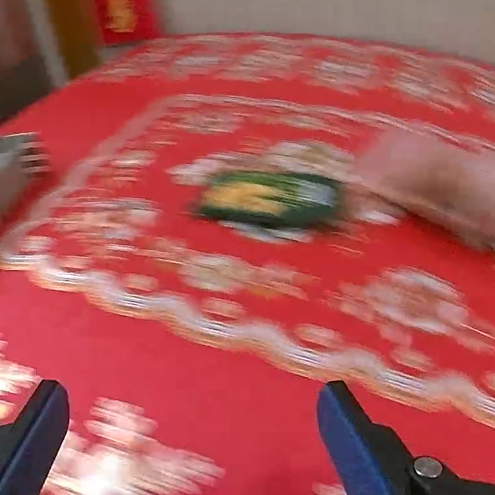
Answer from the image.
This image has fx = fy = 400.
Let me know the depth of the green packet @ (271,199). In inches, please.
9.7 inches
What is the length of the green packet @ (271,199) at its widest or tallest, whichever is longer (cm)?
9.1 centimetres
